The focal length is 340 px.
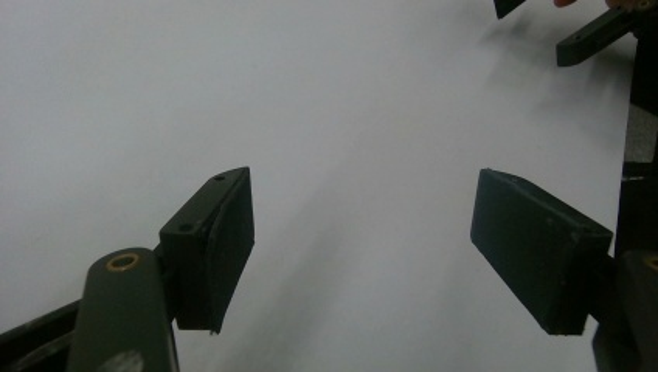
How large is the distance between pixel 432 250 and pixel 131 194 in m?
0.157

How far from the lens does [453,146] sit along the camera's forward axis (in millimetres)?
219

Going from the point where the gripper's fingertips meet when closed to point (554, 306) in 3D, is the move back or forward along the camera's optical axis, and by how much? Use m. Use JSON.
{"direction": "back", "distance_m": 0.038}

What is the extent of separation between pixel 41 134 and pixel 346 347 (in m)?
0.190

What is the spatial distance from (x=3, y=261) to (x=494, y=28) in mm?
371

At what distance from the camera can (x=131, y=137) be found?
184 millimetres

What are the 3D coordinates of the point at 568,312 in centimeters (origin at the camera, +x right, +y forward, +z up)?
(5.2, 7.3, -2.8)

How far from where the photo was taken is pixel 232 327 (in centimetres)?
14.5

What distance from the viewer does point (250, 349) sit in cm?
14.2

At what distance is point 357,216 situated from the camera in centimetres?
18.1

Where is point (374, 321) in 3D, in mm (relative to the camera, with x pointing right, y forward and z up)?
(21, 155, -62)

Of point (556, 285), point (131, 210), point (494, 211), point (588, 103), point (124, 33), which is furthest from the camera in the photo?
point (588, 103)

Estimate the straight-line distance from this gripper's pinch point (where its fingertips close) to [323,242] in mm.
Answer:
67

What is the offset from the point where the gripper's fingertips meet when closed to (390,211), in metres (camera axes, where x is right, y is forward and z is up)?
(0.024, 0.074, -0.012)

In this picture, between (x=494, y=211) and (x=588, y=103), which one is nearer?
(x=494, y=211)

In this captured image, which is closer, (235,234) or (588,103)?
(235,234)

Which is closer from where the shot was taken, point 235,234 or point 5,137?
point 235,234

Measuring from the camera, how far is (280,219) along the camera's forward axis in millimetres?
174

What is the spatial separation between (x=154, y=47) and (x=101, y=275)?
205 millimetres

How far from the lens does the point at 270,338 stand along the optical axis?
14.5 centimetres

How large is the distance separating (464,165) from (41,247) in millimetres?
226

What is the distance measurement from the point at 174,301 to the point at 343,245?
0.109 metres

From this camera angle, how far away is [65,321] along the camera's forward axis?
0.061 metres

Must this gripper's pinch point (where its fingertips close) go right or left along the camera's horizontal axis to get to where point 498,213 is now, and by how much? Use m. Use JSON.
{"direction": "right", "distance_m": 0.037}

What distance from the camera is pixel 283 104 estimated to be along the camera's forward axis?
0.702 feet

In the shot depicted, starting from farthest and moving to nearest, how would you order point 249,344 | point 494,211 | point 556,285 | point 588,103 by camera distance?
point 588,103 → point 249,344 → point 494,211 → point 556,285

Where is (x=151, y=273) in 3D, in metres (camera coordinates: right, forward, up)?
(-0.034, 0.064, -0.017)
